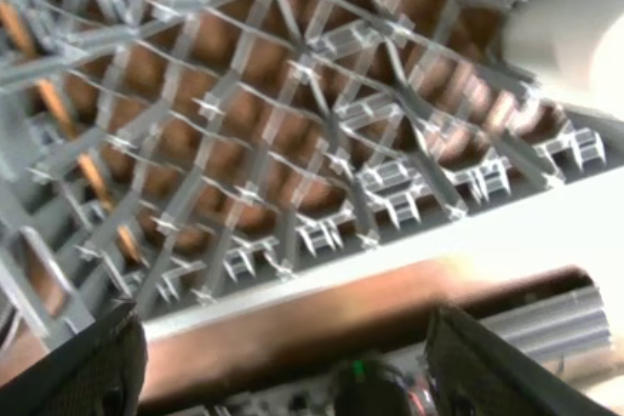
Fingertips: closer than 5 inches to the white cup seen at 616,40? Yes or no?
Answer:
no
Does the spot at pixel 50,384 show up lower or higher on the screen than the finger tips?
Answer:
lower
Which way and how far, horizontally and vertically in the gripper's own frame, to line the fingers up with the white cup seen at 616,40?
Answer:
right 5.7 inches and up 1.3 inches
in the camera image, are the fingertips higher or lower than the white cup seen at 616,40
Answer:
lower
